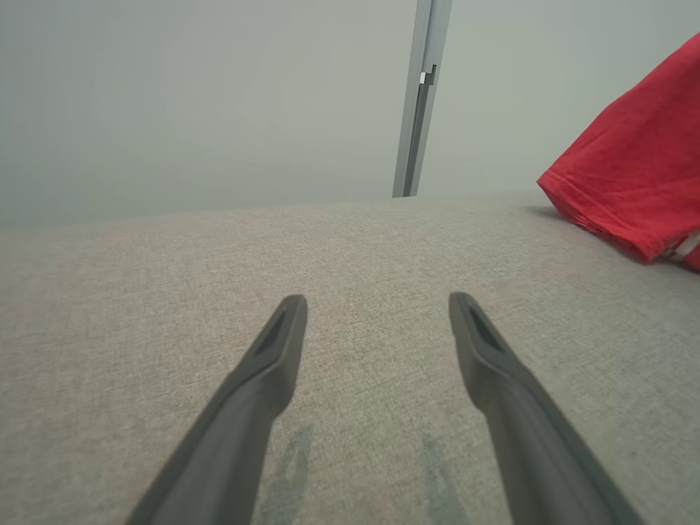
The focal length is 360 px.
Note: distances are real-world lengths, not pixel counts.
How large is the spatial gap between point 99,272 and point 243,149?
1.354 ft

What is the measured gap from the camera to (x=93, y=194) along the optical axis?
53.3cm

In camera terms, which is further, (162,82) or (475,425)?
(162,82)

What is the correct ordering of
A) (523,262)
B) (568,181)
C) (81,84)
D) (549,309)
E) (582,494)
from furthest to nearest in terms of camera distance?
(81,84) → (568,181) → (523,262) → (549,309) → (582,494)

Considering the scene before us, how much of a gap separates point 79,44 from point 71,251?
369 millimetres

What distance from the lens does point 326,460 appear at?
12.4 centimetres

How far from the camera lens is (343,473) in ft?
0.395

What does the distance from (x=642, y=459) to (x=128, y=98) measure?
0.629 metres

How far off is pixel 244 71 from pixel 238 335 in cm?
49.4

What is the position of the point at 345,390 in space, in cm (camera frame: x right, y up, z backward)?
(-0.2, -5.4, -15.0)

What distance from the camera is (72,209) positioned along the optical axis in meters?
0.529

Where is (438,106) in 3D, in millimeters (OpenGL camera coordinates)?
(177, 309, -706)

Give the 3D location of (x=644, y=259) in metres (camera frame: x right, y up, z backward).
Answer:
(0.256, 0.003, -0.283)

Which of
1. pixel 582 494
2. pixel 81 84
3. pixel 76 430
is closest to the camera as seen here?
pixel 582 494

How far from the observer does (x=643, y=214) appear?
0.975ft

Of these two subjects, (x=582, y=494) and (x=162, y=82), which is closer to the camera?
(x=582, y=494)

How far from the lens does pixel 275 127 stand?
1.953ft

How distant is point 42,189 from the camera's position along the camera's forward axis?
0.505m

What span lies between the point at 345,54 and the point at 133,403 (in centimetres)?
60.3

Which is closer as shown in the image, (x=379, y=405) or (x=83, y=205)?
(x=379, y=405)

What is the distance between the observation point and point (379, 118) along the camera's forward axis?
2.172 feet

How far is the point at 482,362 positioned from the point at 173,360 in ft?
0.445

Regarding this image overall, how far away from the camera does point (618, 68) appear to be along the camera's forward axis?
813 mm
